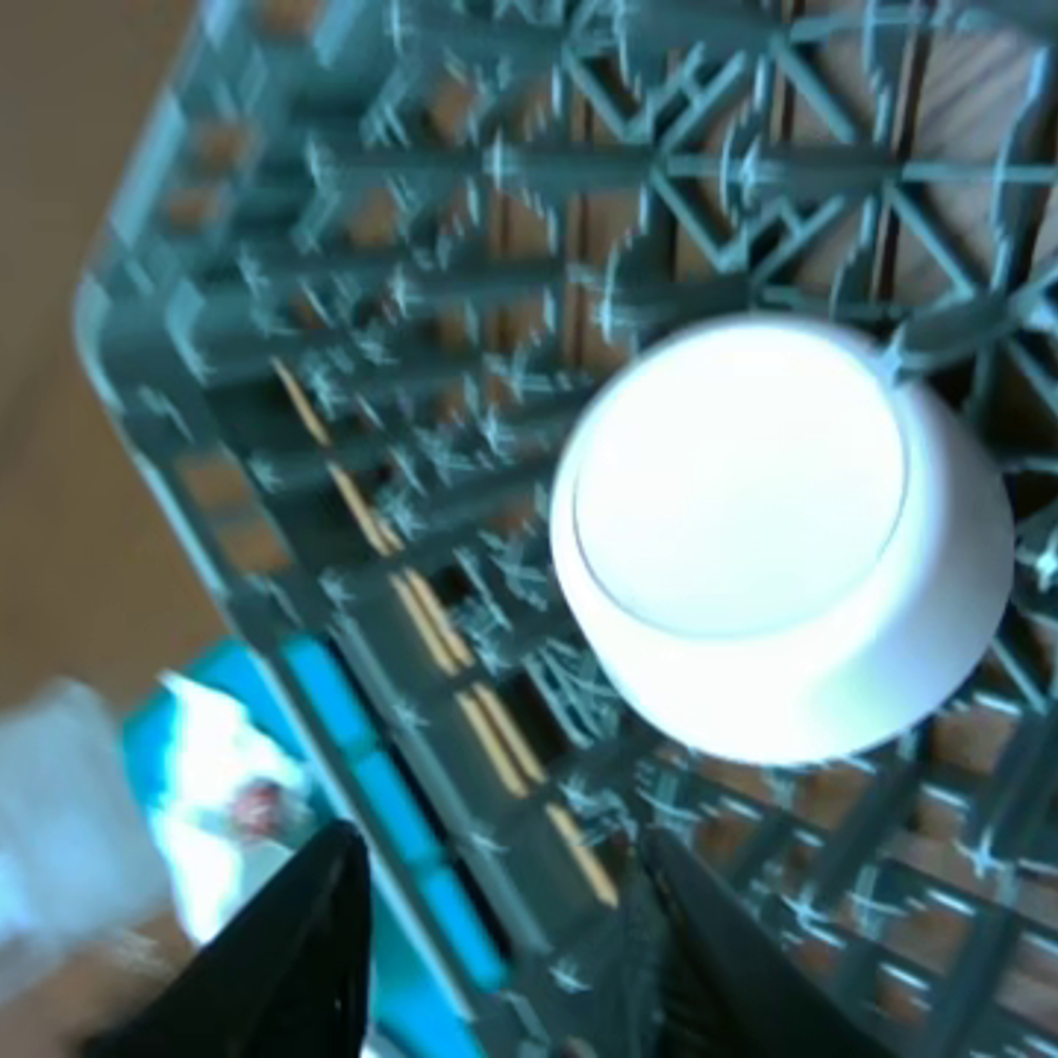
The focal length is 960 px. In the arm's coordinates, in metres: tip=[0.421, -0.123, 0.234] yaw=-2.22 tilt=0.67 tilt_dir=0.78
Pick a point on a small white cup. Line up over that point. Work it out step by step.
Small white cup: pixel (783, 530)
Where the gripper would land: (961, 477)
Gap right in the picture: about -0.033 m
Gap up in the picture: about -0.013 m
Picture right, in the arm's axes = (cos(yaw), sin(yaw)) = (cos(-2.22), sin(-2.22)) = (-0.605, -0.797)
Picture up, in the arm's axes = (-sin(yaw), cos(yaw)) = (0.797, -0.605)
Move = gap right * picture right + gap up * picture up = -0.033 * (-0.605, -0.797) + (-0.013) * (0.797, -0.605) = (0.010, 0.034) m
New position = tip + move = (0.421, -0.123) + (0.010, 0.034) = (0.431, -0.089) m
Distance to move = sqrt(0.010^2 + 0.034^2) = 0.035 m
Lined up before the move (within 0.02 m)? 0.035 >= 0.02, so no
